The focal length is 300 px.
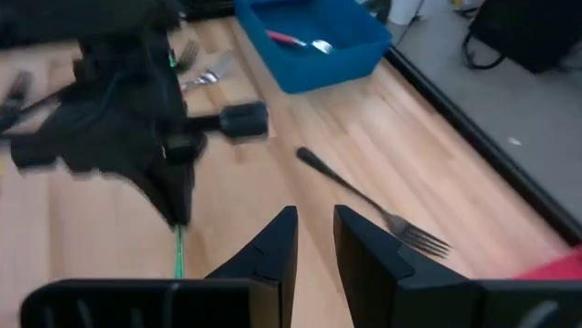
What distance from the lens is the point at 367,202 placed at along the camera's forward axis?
1.174ft

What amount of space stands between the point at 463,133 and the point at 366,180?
0.585 feet

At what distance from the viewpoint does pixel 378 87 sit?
1.594 ft

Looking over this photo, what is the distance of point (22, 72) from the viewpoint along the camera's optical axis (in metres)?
0.433

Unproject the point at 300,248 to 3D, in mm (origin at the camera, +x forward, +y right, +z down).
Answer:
(318, 10, 90)

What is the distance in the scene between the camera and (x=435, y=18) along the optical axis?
2.322 meters

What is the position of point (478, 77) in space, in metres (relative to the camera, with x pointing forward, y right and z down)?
(1.935, 1.220, -0.561)

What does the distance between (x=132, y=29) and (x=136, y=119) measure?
0.060 meters

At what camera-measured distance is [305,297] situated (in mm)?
289

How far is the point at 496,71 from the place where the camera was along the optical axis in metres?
1.988

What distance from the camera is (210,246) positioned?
310 millimetres

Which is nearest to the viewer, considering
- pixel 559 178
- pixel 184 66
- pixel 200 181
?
pixel 200 181

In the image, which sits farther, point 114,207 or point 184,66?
point 184,66

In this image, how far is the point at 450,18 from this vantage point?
7.706ft

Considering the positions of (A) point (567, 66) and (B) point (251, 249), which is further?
(A) point (567, 66)

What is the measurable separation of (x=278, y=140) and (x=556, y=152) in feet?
6.158

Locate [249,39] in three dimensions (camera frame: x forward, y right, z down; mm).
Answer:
(530, -74, -220)

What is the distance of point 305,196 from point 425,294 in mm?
305

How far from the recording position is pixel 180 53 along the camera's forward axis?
1.606 ft

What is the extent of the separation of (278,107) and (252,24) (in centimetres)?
15.6

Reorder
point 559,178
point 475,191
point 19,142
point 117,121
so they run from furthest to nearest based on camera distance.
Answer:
point 559,178 > point 475,191 > point 19,142 > point 117,121

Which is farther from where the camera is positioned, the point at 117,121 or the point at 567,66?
the point at 567,66

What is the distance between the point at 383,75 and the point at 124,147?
439mm
